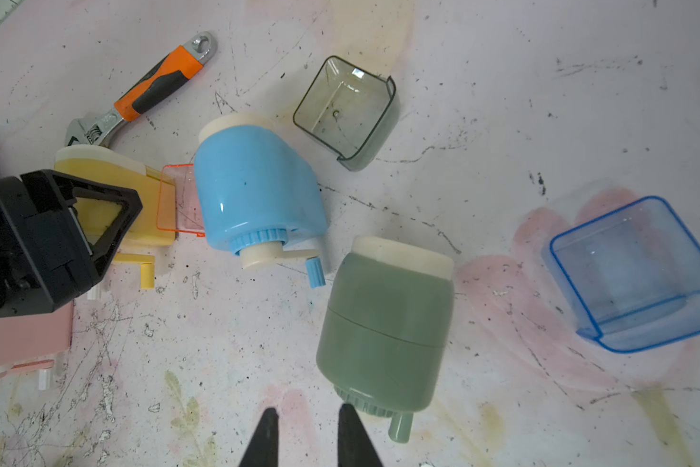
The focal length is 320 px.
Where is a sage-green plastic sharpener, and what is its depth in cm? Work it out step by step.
Pixel: (389, 323)
Opposite edges: (323, 323), (443, 353)
Size in pixels = √((443 − 323)² + (353 − 323)²) = 124 px
Real size ≈ 5.4 cm
Distance from the camera = focal length × real size / size in pixels = 320 × 5.4 / 124 = 13.9 cm
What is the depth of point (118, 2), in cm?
34.8
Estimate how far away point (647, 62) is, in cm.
17.4
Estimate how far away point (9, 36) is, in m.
0.429
